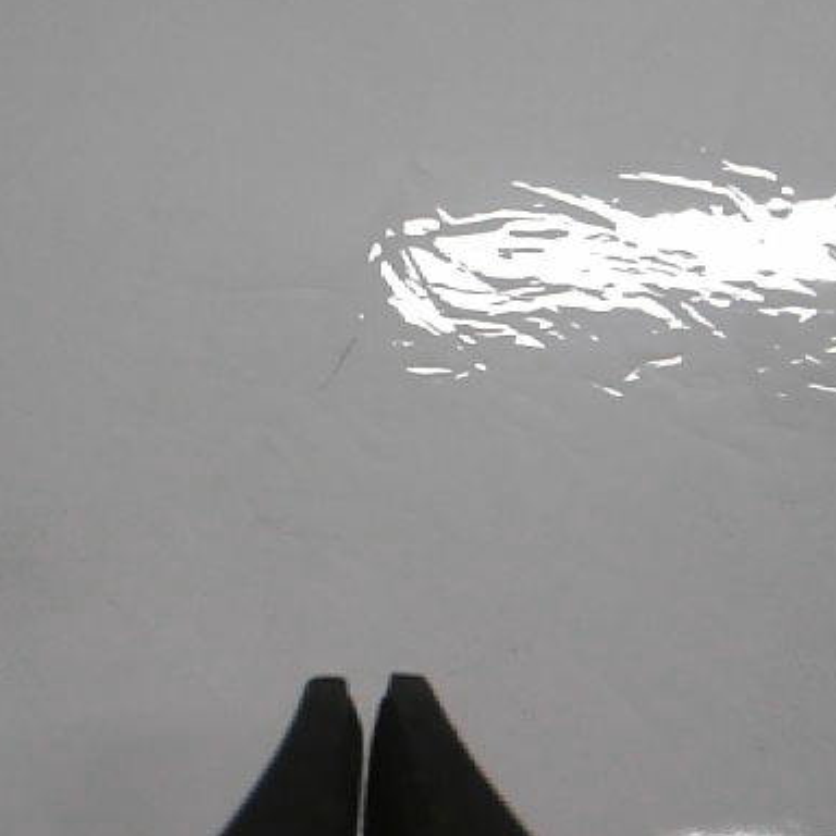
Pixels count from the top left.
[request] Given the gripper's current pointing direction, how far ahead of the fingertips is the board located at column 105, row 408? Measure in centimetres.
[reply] 17.2
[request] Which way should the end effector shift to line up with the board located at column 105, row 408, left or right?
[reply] left
